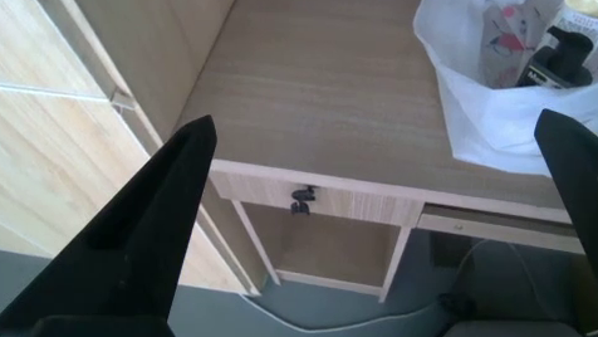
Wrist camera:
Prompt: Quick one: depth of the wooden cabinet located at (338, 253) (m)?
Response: 1.023 m

